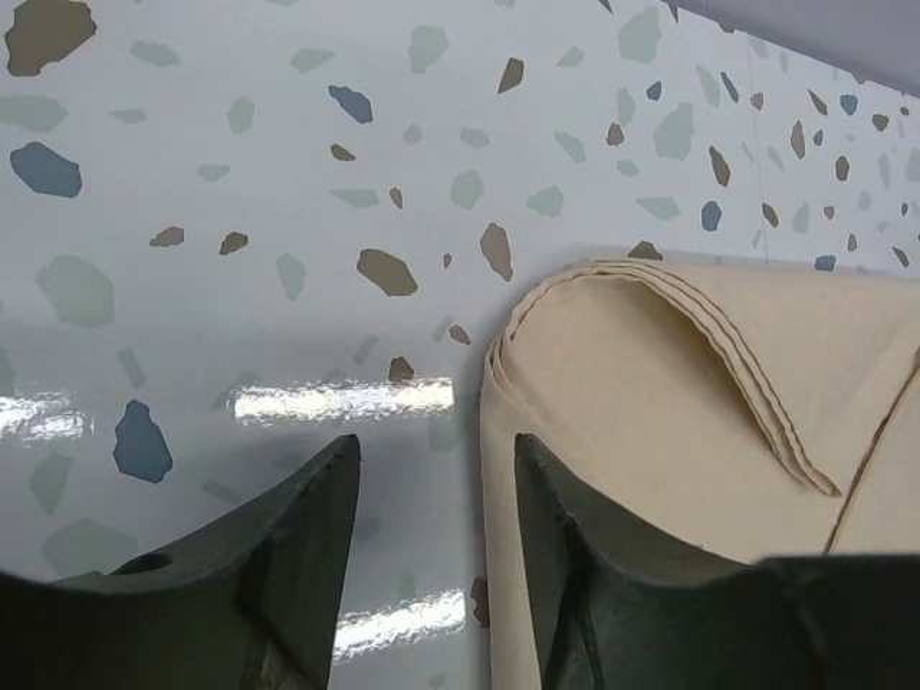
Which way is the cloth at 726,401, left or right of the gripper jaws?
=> Right.
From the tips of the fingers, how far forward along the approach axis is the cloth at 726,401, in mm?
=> ~57 mm.
